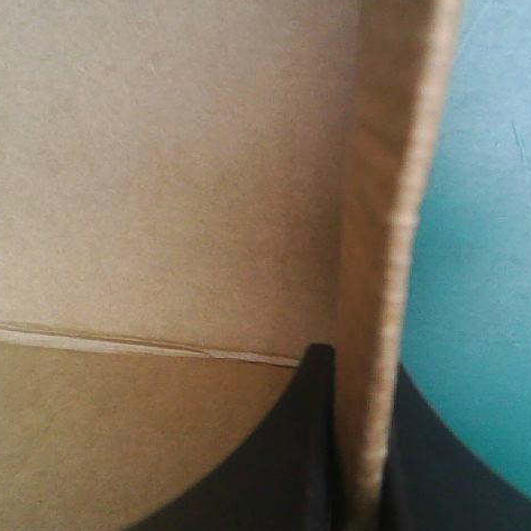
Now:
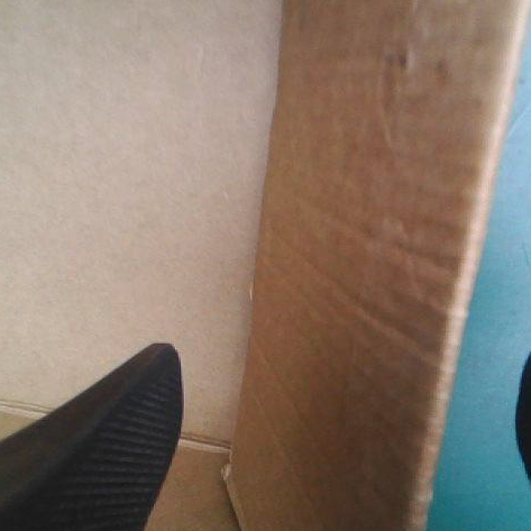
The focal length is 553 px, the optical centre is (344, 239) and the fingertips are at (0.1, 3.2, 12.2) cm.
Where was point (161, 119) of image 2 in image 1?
out of view
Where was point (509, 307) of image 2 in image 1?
[496, 193]
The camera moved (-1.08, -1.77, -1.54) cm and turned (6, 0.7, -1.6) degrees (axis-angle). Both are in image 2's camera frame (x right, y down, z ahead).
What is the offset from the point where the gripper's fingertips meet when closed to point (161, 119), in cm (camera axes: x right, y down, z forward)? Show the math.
In image 1: out of view, so can't triangulate
Estimated depth ≈ 18.7 cm
Right of the camera = (x - centre x) · depth / focal length = (161 - 344) · 18.7 / 553 = -6.2 cm
Down from the camera = (y - centre y) · depth / focal length = (119 - 239) · 18.7 / 553 = -4.1 cm
From the fingertips = (right, down, depth) - fingertips = (-6.2, -4.1, 18.7) - (0.1, 3.2, 12.2) = (-6.3, -7.3, 6.5) cm
Between the fingers? no
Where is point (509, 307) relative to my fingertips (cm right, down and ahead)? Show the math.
In image 1: (496, 193)
Lens distortion: small
With the camera's turn undone = (496, 193) rotated by (-6, -0.7, 1.6) degrees = (489, 255)
Disparity in y = 255 - 307 = -52 px
Pixels from centre = 255 - 239 = 16 px
Depth = (focal length · move down - pixels from centre · move ahead) / disparity = (553 · (-1.77) - 16 · (-1.54)) / (-52) = (-978.81 - (-24.64)) / (-52) = -954.17 / (-52) = 18.3 cm
Right of the camera = (x - centre x) · depth / focal length = (509 - 344) · 18.3 / 553 = 5.5 cm
Down from the camera = (y - centre y) · depth / focal length = (307 - 239) · 18.3 / 553 = 2.3 cm
From the fingertips = (right, down, depth) - fingertips = (5.5, 2.3, 18.3) - (0.1, 3.2, 12.2) = (5.4, -0.9, 6.1) cm
Between the fingers? no
